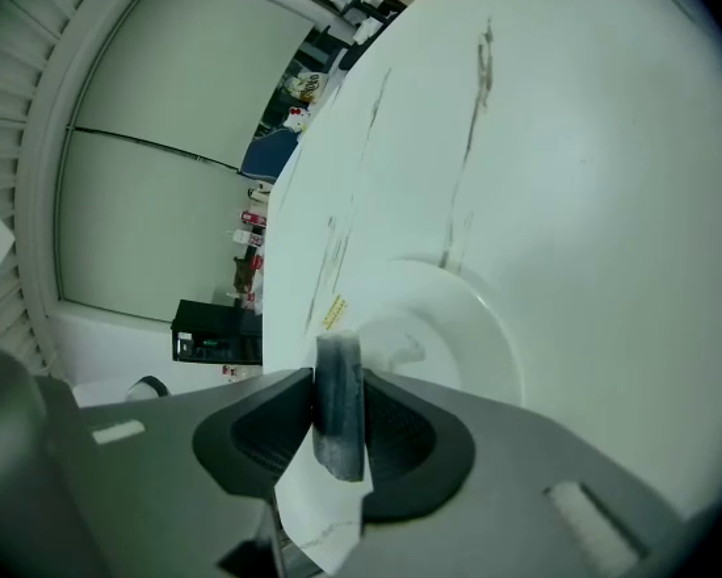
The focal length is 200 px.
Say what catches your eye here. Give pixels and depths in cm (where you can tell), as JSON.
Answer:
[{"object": "plate", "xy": [481, 336], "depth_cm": 9.6}, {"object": "block", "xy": [339, 396]}]

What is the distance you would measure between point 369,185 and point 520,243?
13.5cm

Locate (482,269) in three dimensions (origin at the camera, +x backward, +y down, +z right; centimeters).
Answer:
(-9.9, -0.9, 6.5)

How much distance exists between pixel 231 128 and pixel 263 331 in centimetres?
208.8

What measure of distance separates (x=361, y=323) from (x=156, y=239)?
7.746ft

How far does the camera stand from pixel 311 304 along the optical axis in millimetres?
215

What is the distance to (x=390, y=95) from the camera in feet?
0.531

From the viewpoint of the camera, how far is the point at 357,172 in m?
0.187

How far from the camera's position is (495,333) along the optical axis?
0.091 metres

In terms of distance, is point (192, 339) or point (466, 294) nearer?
point (466, 294)

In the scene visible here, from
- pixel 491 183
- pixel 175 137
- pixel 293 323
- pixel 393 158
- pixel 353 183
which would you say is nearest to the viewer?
pixel 491 183

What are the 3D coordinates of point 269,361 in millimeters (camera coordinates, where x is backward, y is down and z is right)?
(-284, 116, -140)

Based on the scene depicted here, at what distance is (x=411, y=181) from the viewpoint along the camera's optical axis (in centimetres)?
13.8

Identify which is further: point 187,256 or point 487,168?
point 187,256

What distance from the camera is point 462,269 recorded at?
10.7 centimetres

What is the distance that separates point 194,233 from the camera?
154.2cm

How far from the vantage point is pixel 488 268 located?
0.097m

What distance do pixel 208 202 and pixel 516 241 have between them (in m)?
2.246
